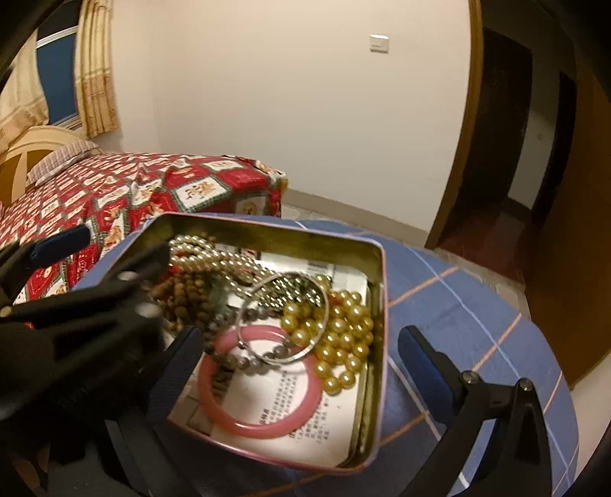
What's the depth of point (390, 314) in this frame?
Answer: 17.4 cm
Give the depth of point (131, 170) relative to the camera.
Answer: 49.5 cm
How far is point (296, 386) from where the picture was taken?
Answer: 13.3 cm
